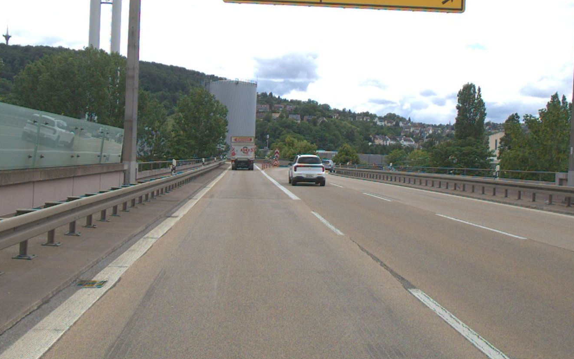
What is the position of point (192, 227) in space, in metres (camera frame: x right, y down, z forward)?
(-2.03, 0.98, 14.87)

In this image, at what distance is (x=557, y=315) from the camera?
275 inches

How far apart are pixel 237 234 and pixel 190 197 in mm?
12451

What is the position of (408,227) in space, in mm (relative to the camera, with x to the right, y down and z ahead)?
(2682, 1011, 15652)

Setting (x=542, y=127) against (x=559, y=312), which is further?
(x=542, y=127)

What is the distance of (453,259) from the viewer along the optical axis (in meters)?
10.7

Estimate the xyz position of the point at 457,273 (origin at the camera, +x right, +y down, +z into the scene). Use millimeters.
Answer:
(2248, 1176, 9384)

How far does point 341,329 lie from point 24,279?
151 inches

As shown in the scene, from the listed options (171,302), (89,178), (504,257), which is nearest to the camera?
(171,302)

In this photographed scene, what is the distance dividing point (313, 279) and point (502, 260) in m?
3.57

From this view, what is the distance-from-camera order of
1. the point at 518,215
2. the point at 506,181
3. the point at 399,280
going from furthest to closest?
the point at 506,181 > the point at 518,215 > the point at 399,280

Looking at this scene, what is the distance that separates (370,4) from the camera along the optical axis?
22.9m

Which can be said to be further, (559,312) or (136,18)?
(136,18)

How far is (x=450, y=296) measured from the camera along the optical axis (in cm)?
783

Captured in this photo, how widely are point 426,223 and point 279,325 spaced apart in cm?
1095

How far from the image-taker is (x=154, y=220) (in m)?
15.8

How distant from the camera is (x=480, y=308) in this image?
23.5ft

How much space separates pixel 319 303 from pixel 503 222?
11.2 metres

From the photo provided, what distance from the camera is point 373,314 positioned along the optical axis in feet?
22.6

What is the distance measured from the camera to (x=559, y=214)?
2019cm

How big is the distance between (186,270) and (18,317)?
3.28 metres

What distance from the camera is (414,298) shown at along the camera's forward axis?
7.66m

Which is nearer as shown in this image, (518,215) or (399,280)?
(399,280)
